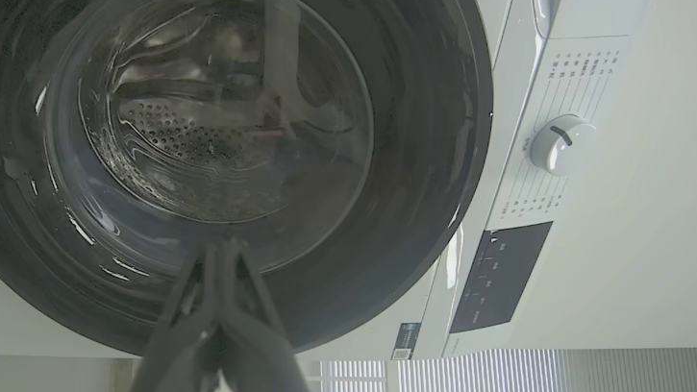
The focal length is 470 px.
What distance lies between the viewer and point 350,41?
40.9 cm

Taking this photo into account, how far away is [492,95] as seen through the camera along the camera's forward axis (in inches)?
17.01

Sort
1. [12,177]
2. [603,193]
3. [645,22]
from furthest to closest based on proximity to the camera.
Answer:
[603,193], [645,22], [12,177]

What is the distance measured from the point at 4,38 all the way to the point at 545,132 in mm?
492

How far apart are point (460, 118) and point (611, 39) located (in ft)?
0.555

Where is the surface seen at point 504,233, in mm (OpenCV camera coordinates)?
(166, 43, 567)

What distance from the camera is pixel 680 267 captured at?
0.688 meters

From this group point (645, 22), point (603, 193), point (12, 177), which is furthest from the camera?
point (603, 193)

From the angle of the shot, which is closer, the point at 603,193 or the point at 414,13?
the point at 414,13

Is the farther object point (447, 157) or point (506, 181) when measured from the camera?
point (506, 181)

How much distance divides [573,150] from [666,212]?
0.201 m

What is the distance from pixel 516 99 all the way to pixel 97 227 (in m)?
0.432

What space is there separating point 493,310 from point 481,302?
1.10 inches

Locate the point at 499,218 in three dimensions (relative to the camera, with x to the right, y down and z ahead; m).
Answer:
(0.157, 0.026, 0.554)

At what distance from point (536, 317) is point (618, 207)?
174 mm

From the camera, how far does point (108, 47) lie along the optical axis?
1.311ft

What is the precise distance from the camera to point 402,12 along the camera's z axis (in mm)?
382

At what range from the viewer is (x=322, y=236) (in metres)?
0.508

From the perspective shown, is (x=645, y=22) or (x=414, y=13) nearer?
(x=414, y=13)

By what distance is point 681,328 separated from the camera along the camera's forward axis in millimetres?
761

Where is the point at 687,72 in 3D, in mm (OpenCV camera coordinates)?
(322, -118, 530)

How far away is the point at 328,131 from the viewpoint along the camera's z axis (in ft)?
1.548

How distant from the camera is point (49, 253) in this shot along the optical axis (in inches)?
16.39
